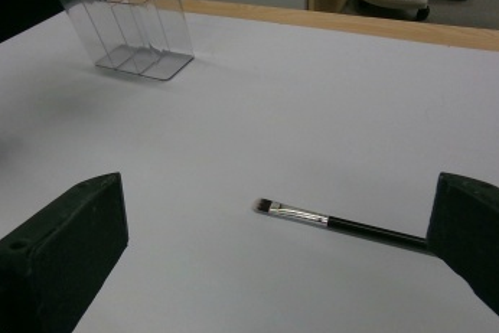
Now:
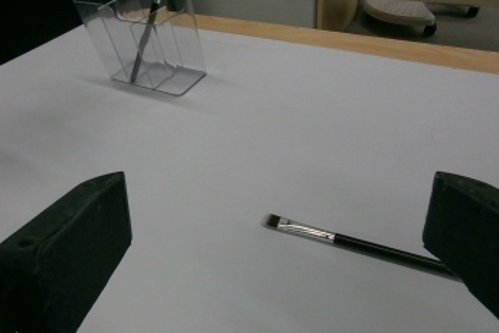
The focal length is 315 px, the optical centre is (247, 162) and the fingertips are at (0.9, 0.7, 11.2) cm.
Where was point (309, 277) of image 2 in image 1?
[302, 262]
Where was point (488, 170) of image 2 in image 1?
[485, 150]
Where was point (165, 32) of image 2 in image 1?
[150, 16]
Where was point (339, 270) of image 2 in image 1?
[333, 253]
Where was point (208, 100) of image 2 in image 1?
[196, 84]
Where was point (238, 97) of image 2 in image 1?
[227, 80]
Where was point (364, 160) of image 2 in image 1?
[357, 142]
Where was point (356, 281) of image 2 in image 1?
[351, 265]
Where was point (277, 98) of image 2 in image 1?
[268, 80]
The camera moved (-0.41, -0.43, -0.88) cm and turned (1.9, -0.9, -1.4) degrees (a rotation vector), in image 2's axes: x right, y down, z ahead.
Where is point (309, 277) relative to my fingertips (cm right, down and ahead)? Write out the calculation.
In image 1: (302, 262)
Lens distortion: small
Corrected for the turn = (302, 262) rotated by (-1.9, 0.9, 1.4) degrees = (305, 275)
Shift in x = 305 − 309 = -4 px, too small to triangulate
Depth ≈ 20.2 cm
Right of the camera = (x − centre x) × depth / focal length = (309 − 247) × 20.2 / 315 = 4.0 cm
Down from the camera = (y − centre y) × depth / focal length = (277 − 162) × 20.2 / 315 = 7.4 cm
Offset = (right, down, depth) − fingertips = (4.0, 7.4, 20.2) − (0.9, 0.7, 11.2) = (3.1, 6.7, 9.0) cm
Between the fingers? no
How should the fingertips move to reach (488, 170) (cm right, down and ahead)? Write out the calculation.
In image 1: (485, 150)
Lens distortion: small
Corrected for the turn = (485, 150) rotated by (-1.9, 0.9, 1.4) degrees = (493, 166)
Shift in x = 493 − 488 = 5 px, too small to triangulate
Depth ≈ 24.5 cm
Right of the camera ≈ 19.0 cm
Down from the camera ≈ 0.7 cm
Offset = (right, down, depth) − fingertips = (19.0, 0.7, 24.5) − (0.9, 0.7, 11.2) = (18.1, 0.0, 13.3) cm
Between the fingers? no
